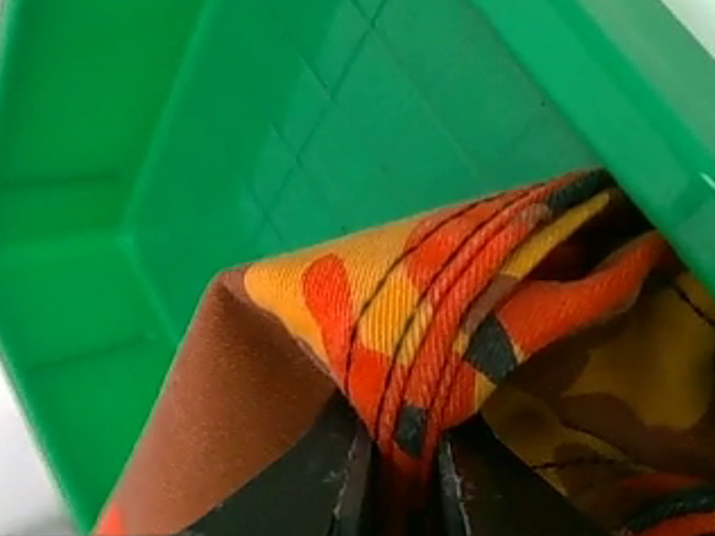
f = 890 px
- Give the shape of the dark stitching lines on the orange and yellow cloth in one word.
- Curved
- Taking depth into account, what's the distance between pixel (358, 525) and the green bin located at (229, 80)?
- 21.9 centimetres.
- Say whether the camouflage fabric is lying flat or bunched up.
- The fabric is bunched up where the gripper's jaws pinch it.
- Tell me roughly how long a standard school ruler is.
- A standard school ruler is about 30 centimetres long.
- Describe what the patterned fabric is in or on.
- The fabric is in a green plastic bin.
